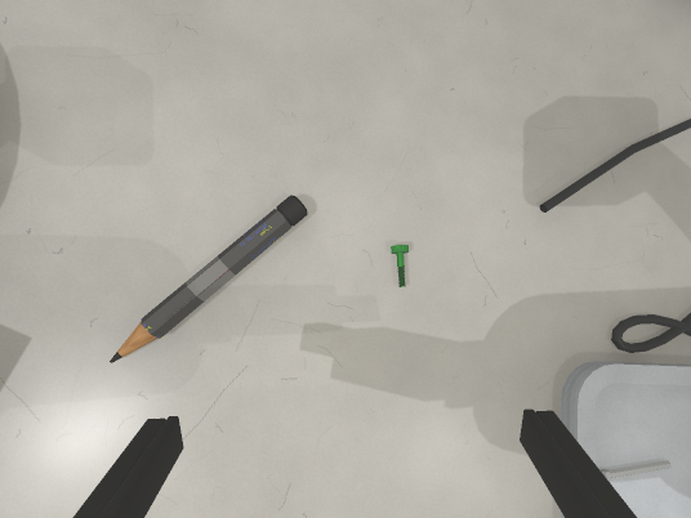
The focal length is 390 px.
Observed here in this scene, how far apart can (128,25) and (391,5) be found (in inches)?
4.29

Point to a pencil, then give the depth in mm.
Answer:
(214, 275), 145 mm

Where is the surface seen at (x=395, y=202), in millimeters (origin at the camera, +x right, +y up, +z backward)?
(21, 23, -166)

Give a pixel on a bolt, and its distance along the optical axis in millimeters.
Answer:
[400,262], 157 millimeters

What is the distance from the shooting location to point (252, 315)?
0.502 ft

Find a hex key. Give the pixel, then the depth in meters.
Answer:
[636,469], 0.155 meters

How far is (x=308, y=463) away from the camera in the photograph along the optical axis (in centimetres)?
14.8

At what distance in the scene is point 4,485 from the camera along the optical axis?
0.136m

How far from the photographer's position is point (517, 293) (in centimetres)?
16.6

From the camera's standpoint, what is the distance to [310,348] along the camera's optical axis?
154mm

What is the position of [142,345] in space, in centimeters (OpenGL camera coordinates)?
(-7.2, -3.2, -14.2)

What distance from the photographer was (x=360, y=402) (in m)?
0.153

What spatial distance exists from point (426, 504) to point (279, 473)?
5.9 cm

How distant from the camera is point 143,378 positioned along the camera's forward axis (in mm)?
146

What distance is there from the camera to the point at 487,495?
0.502 ft

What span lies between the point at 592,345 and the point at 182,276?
0.571 ft

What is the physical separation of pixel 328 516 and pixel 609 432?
12.2 cm
